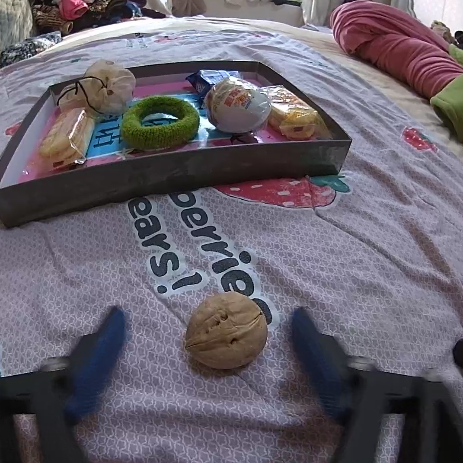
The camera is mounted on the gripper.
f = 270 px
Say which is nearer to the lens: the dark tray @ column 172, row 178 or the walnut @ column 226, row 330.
the walnut
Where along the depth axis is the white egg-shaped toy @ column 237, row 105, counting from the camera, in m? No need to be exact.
0.20 m
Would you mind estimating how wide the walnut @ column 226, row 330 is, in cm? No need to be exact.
3 cm
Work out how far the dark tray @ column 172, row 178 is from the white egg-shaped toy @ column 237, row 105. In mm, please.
85 mm
